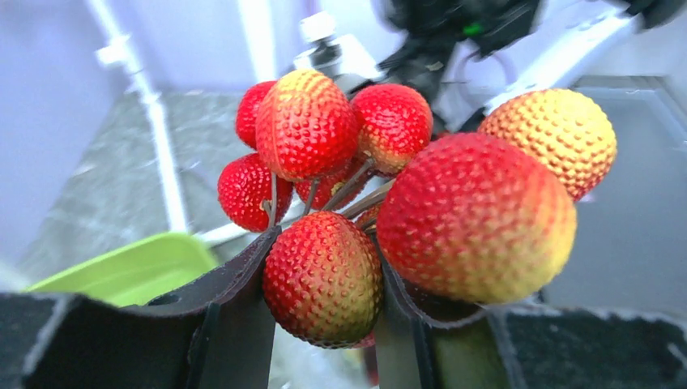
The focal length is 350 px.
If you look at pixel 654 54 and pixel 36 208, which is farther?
pixel 654 54

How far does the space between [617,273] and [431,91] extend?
476 mm

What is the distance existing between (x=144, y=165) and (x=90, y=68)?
0.800 feet

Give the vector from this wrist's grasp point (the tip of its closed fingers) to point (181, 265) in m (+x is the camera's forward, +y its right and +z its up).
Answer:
(0.393, -0.244, -0.090)

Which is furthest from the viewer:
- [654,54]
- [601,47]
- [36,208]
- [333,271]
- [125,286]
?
[654,54]

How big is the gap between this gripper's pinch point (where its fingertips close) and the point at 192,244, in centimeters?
41.2

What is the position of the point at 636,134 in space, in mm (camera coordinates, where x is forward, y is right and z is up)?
(733, 623, 133)

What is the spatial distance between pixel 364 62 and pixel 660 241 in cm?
62.4

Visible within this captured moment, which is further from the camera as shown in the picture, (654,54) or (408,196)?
(654,54)

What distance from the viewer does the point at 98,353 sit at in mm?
31

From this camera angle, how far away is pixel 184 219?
58.6cm

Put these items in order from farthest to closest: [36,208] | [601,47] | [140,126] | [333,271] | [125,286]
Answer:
[140,126] > [36,208] > [125,286] > [601,47] > [333,271]

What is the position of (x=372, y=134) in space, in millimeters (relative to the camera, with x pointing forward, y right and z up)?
(136, 12, 24)

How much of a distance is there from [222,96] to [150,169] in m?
0.24

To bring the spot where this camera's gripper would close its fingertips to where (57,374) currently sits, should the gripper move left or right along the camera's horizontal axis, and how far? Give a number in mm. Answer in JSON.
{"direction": "left", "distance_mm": 19}

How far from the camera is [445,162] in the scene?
75mm

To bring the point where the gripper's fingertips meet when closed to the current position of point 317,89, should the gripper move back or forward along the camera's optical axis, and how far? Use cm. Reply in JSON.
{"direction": "back", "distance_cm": 3.5}

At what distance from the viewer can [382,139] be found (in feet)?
0.44

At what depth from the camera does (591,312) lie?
35 mm

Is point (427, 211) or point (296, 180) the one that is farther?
point (296, 180)

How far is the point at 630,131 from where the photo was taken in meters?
0.74

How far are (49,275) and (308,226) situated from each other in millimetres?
644

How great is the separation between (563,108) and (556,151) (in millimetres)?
12

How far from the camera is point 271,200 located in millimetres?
138

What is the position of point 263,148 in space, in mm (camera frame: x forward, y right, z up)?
(116, -26, 16)

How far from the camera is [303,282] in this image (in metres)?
0.09

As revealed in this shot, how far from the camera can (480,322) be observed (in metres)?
0.03
